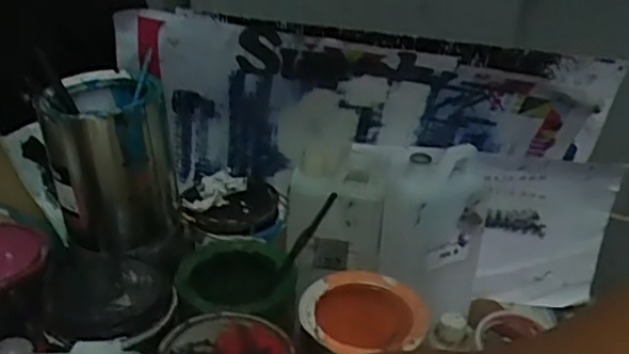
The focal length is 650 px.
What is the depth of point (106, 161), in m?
0.57
